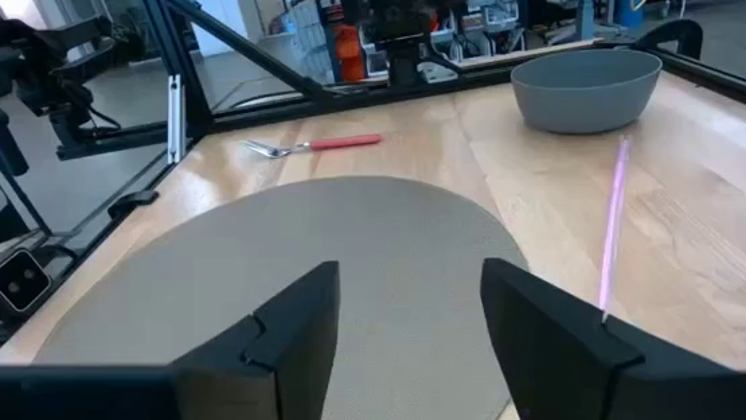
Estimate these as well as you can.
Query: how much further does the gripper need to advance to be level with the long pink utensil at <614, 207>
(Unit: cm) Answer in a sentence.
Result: Projected onto the approach axis, the distance from the fingertips to the long pink utensil at <614, 207> comes to 25.0 centimetres.
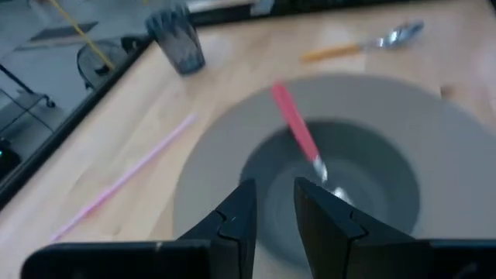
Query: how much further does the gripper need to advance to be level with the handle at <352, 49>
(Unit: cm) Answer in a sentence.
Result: Projected onto the approach axis, the distance from the fingertips to the handle at <352, 49> comes to 36.7 centimetres.
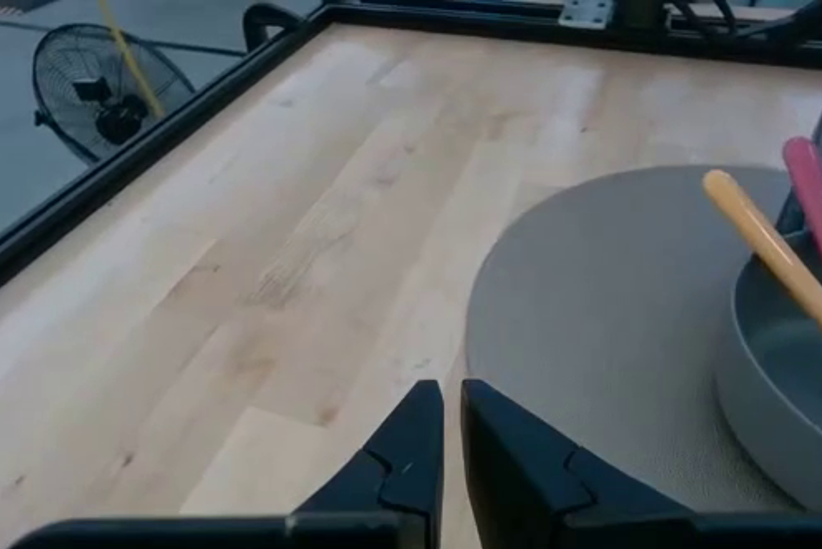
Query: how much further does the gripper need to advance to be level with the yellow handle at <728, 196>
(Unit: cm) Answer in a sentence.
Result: Projected onto the approach axis, the distance from the fingertips to the yellow handle at <728, 196> comes to 16.5 centimetres.
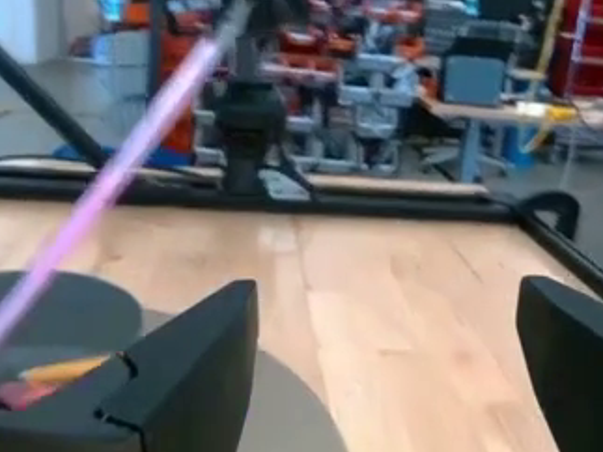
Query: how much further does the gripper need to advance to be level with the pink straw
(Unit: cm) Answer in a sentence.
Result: Projected onto the approach axis, the distance from the fingertips to the pink straw comes to 8.9 centimetres.
